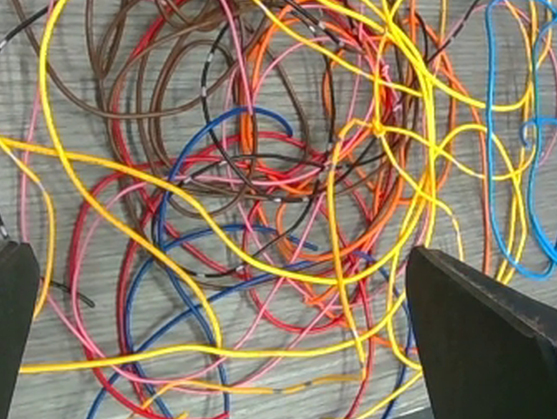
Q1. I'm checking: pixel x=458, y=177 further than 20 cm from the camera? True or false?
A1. True

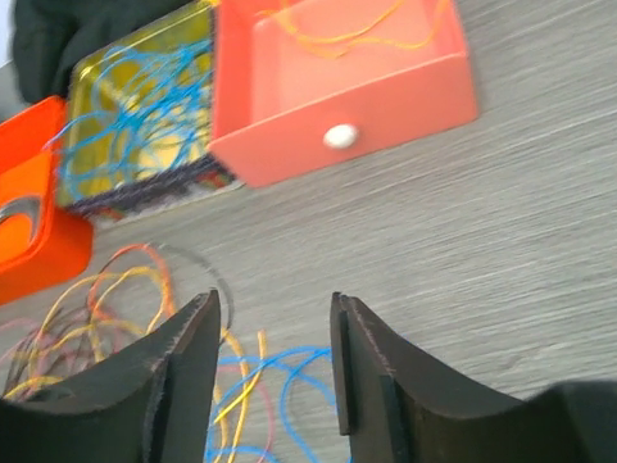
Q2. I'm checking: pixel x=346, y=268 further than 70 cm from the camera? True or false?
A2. False

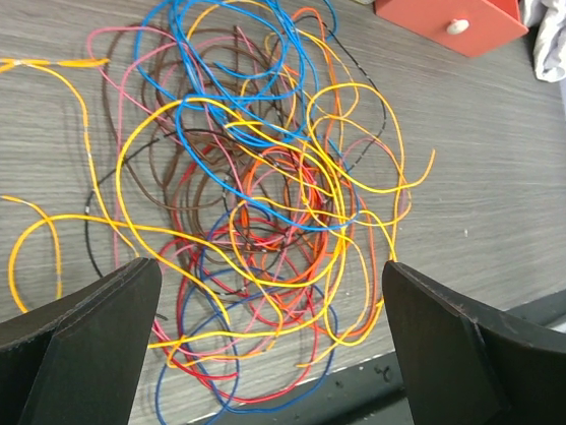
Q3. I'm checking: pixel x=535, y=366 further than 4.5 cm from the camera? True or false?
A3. True

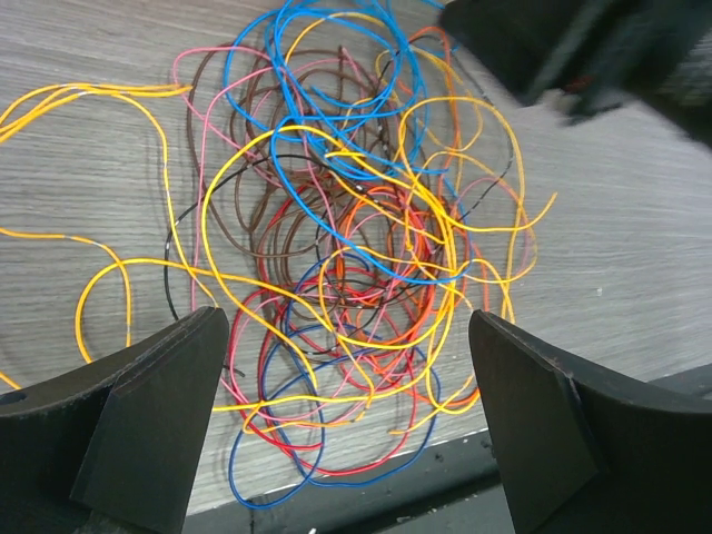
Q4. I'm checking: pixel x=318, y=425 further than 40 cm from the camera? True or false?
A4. False

